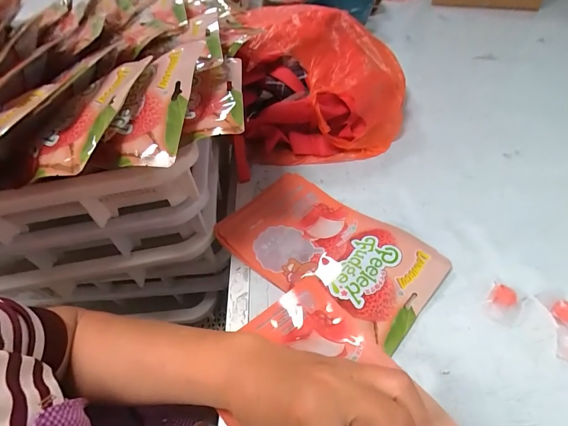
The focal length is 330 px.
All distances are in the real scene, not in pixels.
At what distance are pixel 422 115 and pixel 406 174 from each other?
0.546 feet

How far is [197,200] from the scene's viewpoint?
37.9cm

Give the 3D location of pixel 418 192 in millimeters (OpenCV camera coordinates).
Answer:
(199, -31, 485)

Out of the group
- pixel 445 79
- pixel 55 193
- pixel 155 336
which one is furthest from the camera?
pixel 445 79

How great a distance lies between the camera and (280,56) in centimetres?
52.5

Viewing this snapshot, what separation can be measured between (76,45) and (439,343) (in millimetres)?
514

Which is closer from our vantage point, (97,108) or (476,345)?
(97,108)

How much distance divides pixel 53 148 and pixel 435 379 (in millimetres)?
399

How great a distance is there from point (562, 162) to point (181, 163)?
0.581 metres

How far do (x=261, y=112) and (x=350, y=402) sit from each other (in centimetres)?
43.5

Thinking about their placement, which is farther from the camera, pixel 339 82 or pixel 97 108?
pixel 339 82

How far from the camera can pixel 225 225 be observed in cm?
43.2

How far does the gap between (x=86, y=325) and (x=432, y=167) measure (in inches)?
19.79

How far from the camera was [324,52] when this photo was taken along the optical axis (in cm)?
54.0

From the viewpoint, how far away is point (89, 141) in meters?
0.269

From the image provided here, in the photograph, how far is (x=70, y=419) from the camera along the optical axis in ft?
0.669

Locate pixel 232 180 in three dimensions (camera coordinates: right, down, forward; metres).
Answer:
(-0.109, -0.069, 0.693)

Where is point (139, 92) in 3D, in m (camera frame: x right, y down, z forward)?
(-0.140, -0.116, 0.315)

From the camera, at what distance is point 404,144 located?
0.555 metres

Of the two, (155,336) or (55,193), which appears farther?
(55,193)

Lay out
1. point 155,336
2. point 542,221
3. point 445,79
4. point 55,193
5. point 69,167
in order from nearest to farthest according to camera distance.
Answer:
point 69,167, point 155,336, point 55,193, point 542,221, point 445,79

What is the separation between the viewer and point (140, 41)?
1.232ft

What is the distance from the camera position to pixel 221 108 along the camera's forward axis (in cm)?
32.4
